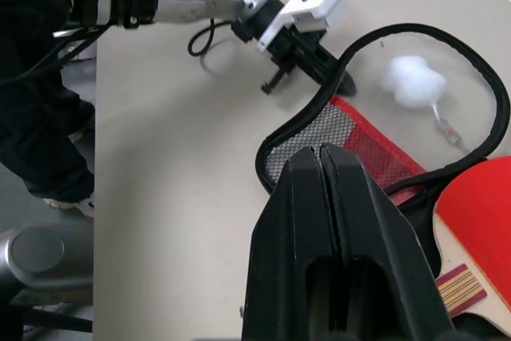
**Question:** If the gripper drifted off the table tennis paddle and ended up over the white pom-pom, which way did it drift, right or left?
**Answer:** left

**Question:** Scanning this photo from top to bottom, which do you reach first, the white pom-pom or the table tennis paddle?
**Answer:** the white pom-pom

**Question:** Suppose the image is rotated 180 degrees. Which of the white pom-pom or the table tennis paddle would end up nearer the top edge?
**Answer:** the table tennis paddle

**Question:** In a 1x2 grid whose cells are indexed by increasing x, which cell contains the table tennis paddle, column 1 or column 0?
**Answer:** column 1

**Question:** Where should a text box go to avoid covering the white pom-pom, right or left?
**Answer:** left

